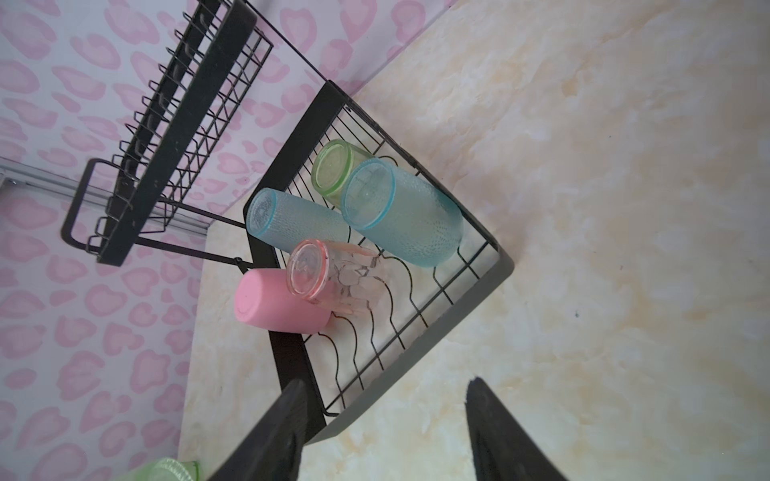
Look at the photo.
Straight-line range from the fingertips to the opaque pink cup located at (x=268, y=308): 250 mm.
Straight-line range from the fingertips to the rack located at (x=349, y=361): 262 mm.
